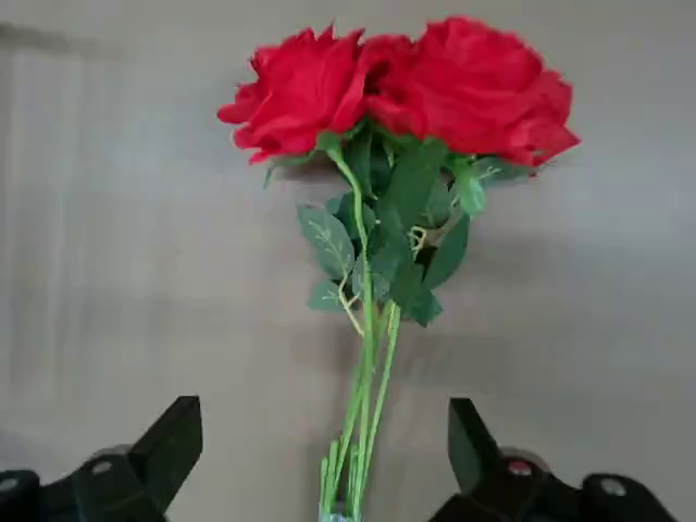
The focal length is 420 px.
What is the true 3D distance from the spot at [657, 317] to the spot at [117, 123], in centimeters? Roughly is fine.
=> 43 centimeters
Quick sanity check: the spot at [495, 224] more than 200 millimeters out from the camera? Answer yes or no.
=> Yes.
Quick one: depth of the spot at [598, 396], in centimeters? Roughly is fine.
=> The camera is 33 centimeters from the spot at [598, 396].
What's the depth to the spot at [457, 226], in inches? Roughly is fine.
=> Roughly 11 inches.
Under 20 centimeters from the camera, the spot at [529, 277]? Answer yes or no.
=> No.
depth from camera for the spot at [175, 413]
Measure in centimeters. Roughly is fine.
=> Roughly 12 centimeters from the viewpoint.
